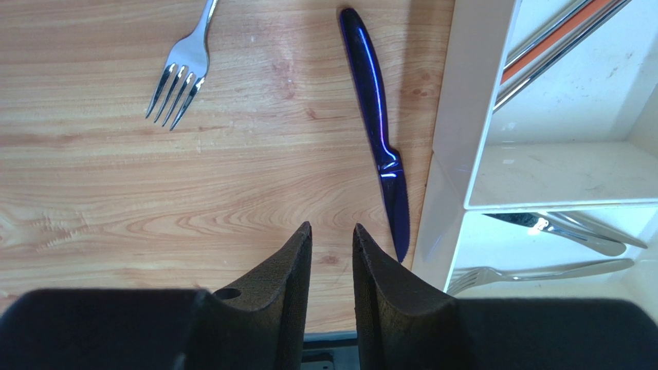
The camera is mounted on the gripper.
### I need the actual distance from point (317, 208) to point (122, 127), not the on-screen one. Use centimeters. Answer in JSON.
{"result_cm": 15.1}

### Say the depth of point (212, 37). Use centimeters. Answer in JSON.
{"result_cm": 19.6}

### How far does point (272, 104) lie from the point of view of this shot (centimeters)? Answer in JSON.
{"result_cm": 22.1}

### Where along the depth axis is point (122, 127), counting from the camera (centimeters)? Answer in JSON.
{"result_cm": 22.6}

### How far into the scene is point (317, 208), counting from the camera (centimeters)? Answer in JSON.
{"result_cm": 27.3}

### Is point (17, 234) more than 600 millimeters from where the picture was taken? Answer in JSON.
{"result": false}

